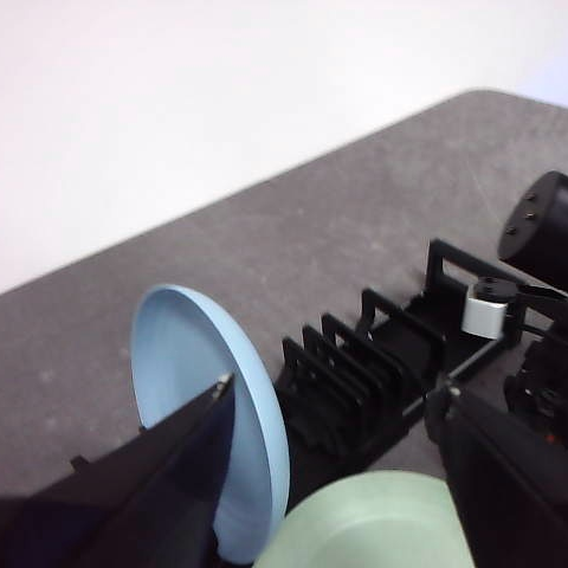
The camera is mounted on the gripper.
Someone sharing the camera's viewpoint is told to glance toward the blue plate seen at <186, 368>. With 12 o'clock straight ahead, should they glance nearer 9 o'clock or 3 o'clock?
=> 9 o'clock
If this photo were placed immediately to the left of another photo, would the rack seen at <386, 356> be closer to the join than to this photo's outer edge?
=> yes
